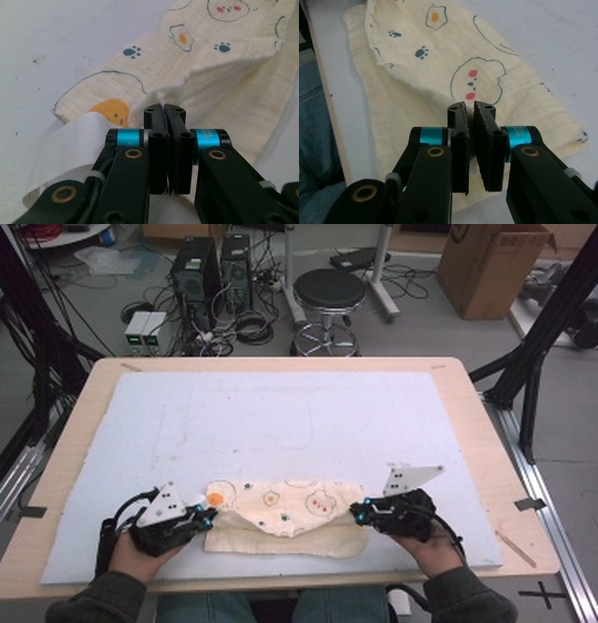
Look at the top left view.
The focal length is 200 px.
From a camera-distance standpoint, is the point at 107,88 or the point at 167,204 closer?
the point at 167,204

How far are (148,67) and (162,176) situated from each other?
0.113 meters

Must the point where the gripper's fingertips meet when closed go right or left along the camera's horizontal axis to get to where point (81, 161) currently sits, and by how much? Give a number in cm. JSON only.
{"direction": "left", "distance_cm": 3.6}

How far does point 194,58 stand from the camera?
192 mm

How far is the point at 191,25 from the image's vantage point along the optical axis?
0.225 metres

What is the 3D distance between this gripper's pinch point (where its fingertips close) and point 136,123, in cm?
2.1

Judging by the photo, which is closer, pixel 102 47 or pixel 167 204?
pixel 167 204

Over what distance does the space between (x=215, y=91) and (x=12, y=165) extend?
15.9cm

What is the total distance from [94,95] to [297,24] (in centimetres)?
23.8

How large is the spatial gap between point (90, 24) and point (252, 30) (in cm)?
18.7

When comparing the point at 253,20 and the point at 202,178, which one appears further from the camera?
the point at 253,20

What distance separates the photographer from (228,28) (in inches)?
8.91

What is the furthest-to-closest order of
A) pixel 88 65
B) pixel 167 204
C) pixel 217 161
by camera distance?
pixel 88 65, pixel 167 204, pixel 217 161

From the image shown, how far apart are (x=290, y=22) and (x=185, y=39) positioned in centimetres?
12.9

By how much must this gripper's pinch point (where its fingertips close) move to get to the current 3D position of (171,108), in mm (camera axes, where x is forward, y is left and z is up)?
(-9, -5, 9)

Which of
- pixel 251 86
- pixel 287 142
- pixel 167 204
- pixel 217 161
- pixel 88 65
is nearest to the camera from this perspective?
pixel 217 161

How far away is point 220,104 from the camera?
0.538 feet

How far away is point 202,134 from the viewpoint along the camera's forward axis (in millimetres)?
84

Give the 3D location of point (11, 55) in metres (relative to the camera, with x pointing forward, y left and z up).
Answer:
(0.216, 0.151, 0.062)

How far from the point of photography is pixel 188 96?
14.4 centimetres

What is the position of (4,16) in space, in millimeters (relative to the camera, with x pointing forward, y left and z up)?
(269, 199, 131)

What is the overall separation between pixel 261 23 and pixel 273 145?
0.156 metres

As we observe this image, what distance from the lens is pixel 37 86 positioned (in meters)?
0.186

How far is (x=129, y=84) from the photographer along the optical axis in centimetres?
16.2

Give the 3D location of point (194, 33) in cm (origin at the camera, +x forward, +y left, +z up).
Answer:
(21.7, -4.8, 8.4)

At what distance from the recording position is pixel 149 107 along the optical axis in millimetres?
109

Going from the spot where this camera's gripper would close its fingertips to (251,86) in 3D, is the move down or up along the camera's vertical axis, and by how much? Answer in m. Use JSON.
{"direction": "up", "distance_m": 0.030}
